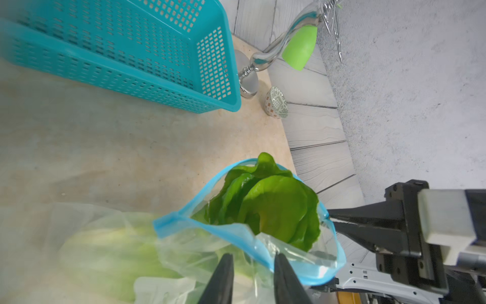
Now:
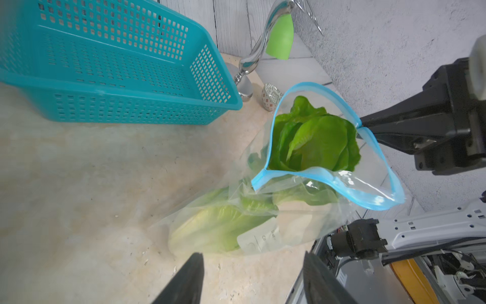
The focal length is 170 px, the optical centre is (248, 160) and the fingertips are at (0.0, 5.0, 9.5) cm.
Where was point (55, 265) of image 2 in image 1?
out of view
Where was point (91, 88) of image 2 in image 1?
[60, 45]
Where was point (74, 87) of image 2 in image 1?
[37, 37]
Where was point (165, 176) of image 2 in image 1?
[135, 160]
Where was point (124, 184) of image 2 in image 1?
[82, 159]
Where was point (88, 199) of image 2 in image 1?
[31, 167]
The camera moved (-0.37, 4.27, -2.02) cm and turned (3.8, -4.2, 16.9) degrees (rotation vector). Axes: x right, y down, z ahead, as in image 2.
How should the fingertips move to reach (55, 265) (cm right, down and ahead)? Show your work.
Match in image 1: out of view, so can't triangulate
Depth by eye ≈ 19.2 cm
Right of the camera ≈ -21.9 cm
Down from the camera ≈ 11.0 cm
From the fingertips = (right, down, depth) − fingertips = (-21.9, 11.0, 19.2) − (0.0, 5.0, 9.5) = (-21.9, 6.0, 9.7) cm
Would the fingertips close on that exact spot? no
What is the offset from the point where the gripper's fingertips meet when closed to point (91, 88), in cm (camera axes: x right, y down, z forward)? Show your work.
Match in image 1: (60, 45)
Lens distortion: small
Corrected for the turn = (60, 45) rotated by (-3.8, 4.2, -16.9) degrees = (70, 119)
Shift in y = 119 − 88 = 31 px
Pixels from centre = 119 − 160 = -41 px
Depth = (focal length × move down − pixels from centre × move ahead) ÷ shift = (170 × 4.27 − (-41) × (-2.02)) ÷ 31 = (725.9 − 82.82) ÷ 31 = 643.08 ÷ 31 = 20.7 cm
Right of the camera ≈ -19.1 cm
Down from the camera ≈ -8.2 cm
From the fingertips = (right, down, depth) − fingertips = (-19.1, -8.2, 20.7) − (0.0, 5.0, 9.5) = (-19.1, -13.2, 11.2) cm
Would the fingertips close on that exact spot? no
